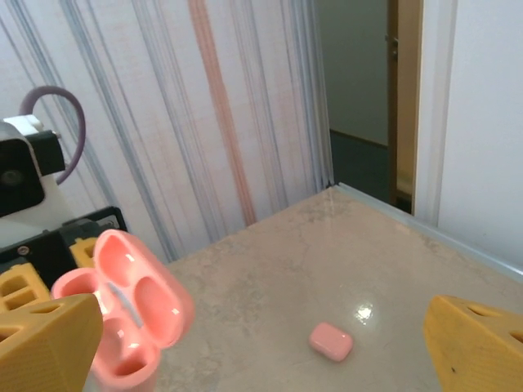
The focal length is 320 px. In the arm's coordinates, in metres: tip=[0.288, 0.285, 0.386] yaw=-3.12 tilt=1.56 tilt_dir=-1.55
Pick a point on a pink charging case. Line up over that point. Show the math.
Pink charging case: pixel (126, 361)
Spot straight below the gripper: below the image
Offset right in the image ≈ -0.057 m
Offset up in the image ≈ 0.008 m
Image right, in the arm's axes = (cos(yaw), sin(yaw)) = (cos(-3.12), sin(-3.12)) = (-1.000, -0.022)
Image up, in the arm's axes = (-sin(yaw), cos(yaw)) = (0.022, -1.000)
Move = offset right × image right + offset up × image up = -0.057 × (-1.000, -0.022) + 0.008 × (0.022, -1.000) = (0.057, -0.007) m
Target = tip + move = (0.288, 0.285) + (0.057, -0.007) = (0.345, 0.278) m
Length of the move = √(0.057² + (-0.007)²) = 0.057 m
Lined up already (within 0.02 m)? 0.057 ≥ 0.02, so no
